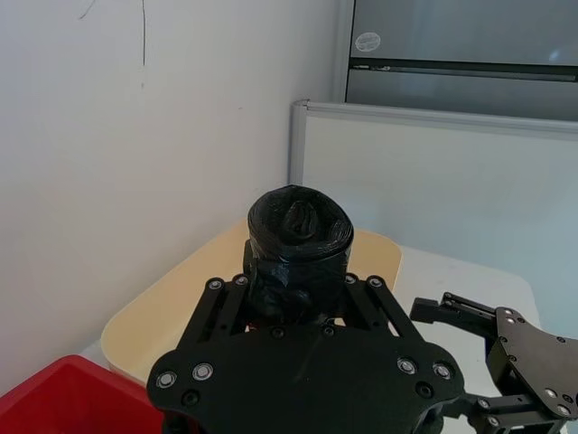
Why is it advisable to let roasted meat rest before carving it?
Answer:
Resting allows the juices to redistribute, so that less liquid is lost when the meat is carved.
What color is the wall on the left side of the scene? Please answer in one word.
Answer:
White
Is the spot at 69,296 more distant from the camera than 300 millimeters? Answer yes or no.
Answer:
Yes.
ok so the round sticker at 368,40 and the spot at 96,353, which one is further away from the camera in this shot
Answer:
The round sticker at 368,40.
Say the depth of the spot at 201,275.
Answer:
541 millimeters.
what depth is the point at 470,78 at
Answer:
933 millimeters.
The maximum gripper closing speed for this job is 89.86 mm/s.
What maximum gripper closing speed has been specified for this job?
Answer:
The specified maximum gripper closing speed is 89.86 mm/s.
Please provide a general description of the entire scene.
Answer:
A black gripper holds a rolled bundle of shiny black material, which appears to be plastic, above a pale beige surface. A red container is visible at the lower left, and part of another black mechanical arm is visible at the lower right. A white wall stands on the left, while a pale framed panel and a grey surface with a dark horizontal strip are in the background.
